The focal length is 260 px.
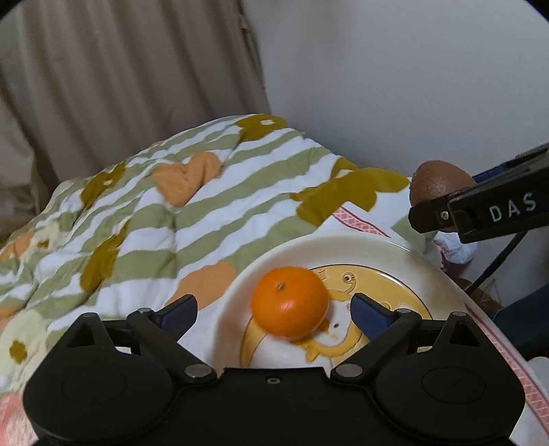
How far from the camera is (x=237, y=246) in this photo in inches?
18.97

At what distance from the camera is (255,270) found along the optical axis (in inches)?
8.45

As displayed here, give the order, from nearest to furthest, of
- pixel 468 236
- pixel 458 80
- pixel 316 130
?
pixel 468 236 < pixel 458 80 < pixel 316 130

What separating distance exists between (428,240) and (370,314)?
1.267 ft

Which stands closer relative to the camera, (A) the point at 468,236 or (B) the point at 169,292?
(A) the point at 468,236

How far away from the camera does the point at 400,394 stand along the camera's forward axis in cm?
4.8

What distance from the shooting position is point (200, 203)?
0.663 meters

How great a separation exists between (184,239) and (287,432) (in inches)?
23.27

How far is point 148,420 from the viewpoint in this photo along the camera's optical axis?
3.9 centimetres

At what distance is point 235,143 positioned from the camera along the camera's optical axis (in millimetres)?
817

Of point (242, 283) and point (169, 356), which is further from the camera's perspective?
point (242, 283)

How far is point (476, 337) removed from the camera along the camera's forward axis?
7.0 cm

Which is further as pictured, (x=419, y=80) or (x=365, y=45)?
(x=365, y=45)

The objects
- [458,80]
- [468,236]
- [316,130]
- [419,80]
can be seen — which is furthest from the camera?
[316,130]

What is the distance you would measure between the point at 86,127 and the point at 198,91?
577 millimetres

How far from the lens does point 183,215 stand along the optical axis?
2.102 ft

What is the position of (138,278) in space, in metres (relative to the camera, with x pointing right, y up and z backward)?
(-0.271, -0.080, -0.456)

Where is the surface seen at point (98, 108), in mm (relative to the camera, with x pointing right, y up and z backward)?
(-798, 589, -846)

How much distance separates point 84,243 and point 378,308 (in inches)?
31.54

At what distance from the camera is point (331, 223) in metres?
0.303

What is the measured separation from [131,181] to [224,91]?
2.305 ft

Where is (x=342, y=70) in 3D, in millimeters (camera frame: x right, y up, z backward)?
(217, 532, -662)

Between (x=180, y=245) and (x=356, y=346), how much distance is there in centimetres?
49.0
